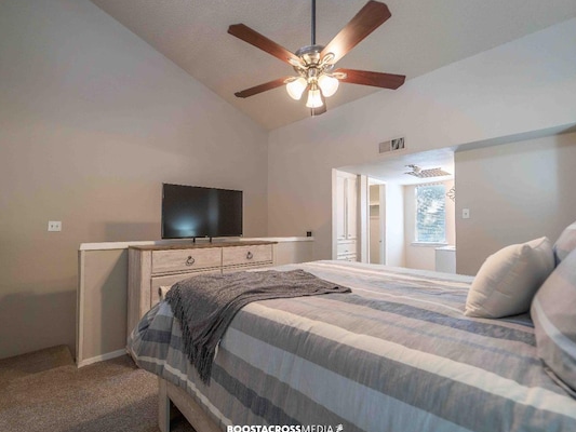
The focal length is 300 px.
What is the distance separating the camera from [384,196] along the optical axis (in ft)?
17.9

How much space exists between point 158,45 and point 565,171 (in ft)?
14.1

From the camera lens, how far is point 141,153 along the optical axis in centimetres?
340

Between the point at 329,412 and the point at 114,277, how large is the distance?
2436 millimetres

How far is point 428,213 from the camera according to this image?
5.85 meters

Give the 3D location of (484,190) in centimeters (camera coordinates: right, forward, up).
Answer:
(197, 299, 26)

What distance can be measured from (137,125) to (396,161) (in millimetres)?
3039

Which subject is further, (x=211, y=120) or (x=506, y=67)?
(x=211, y=120)

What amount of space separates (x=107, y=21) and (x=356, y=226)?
3.90 m

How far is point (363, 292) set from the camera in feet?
4.59

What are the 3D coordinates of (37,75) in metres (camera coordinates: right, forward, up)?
(-2.40, 2.80, 1.35)

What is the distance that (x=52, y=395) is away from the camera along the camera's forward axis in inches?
79.1

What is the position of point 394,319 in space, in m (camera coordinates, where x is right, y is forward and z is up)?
(0.35, 0.99, -0.34)

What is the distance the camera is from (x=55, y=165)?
288 cm

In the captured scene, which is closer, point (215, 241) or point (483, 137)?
point (483, 137)

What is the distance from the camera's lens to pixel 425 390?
688 mm

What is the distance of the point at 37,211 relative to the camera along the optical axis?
2.78m

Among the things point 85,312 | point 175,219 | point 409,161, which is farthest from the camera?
point 409,161

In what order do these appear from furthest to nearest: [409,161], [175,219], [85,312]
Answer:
[409,161] > [175,219] > [85,312]

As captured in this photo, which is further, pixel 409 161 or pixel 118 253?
pixel 409 161

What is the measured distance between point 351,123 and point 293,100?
2.67 ft

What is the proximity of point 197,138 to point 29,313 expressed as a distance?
2.53 metres

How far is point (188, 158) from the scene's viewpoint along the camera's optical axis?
379 centimetres
